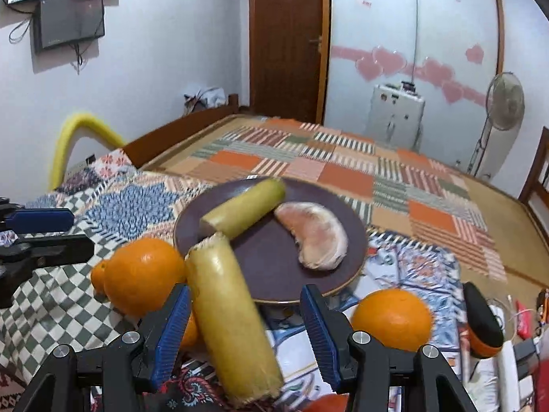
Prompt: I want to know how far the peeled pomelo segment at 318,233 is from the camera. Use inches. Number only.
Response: 8.8

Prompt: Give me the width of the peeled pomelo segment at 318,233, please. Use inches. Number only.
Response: 1.9

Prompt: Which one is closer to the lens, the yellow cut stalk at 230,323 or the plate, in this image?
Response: yellow cut stalk

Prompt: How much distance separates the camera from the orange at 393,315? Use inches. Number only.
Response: 5.1

